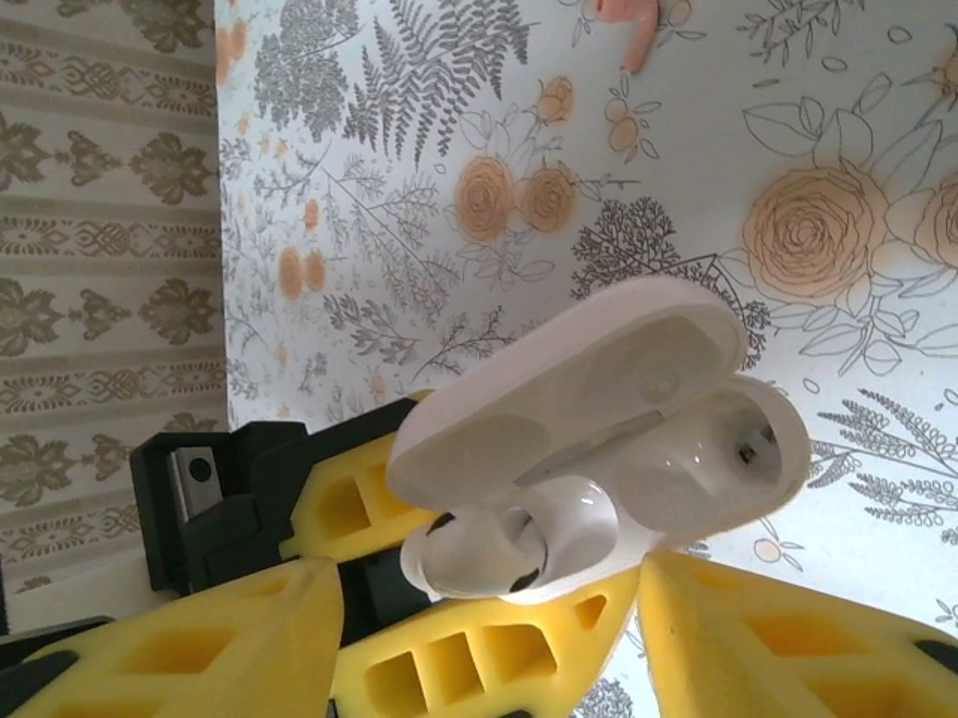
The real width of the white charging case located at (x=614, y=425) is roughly 56 millimetres.
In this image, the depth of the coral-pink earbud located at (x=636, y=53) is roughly 210 millimetres.
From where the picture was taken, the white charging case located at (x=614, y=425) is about 91 millimetres away.
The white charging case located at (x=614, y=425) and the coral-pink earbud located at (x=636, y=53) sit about 174 millimetres from each other.
